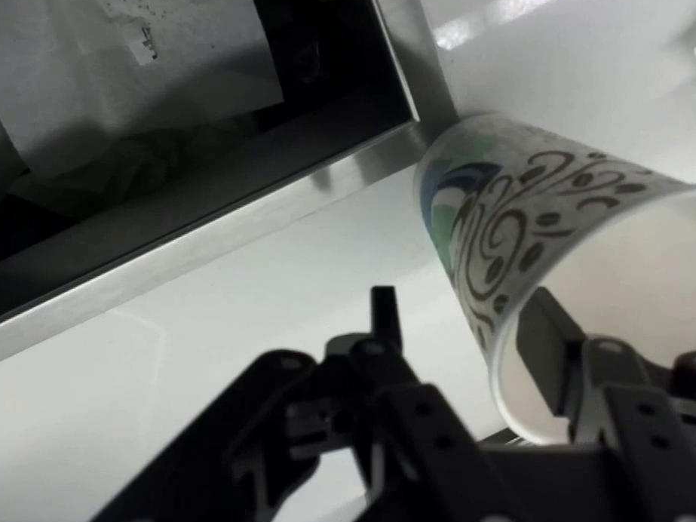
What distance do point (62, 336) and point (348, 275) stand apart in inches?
5.21

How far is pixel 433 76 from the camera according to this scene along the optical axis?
225 millimetres

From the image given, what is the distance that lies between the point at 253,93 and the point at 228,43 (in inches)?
1.24

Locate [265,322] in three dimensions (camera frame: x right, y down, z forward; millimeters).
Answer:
(-40, 30, 268)

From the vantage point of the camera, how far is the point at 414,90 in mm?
226

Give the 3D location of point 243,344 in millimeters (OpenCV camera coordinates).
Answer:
(-51, 41, 272)

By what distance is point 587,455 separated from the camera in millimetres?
93

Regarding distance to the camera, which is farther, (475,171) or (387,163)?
(387,163)

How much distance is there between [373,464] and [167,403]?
20.2 cm

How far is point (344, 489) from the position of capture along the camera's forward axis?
1.096 ft

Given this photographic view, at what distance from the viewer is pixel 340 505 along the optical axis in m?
0.340

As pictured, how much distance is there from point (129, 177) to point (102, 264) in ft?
0.584

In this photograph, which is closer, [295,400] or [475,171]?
[295,400]

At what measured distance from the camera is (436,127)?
0.769 ft

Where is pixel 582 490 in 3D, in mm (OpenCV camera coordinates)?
(37, 36, 85)

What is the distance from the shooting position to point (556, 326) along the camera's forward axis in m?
0.139

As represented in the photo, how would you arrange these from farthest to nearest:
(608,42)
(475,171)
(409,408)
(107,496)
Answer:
(107,496) > (608,42) > (475,171) > (409,408)

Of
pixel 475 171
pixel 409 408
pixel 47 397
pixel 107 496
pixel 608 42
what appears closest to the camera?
pixel 409 408

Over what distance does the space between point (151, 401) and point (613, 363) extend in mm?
229

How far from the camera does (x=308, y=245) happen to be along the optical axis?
0.253m

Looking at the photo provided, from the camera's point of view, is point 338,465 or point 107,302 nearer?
point 107,302

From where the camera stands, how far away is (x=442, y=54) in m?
0.225

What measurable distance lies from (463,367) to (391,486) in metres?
0.229
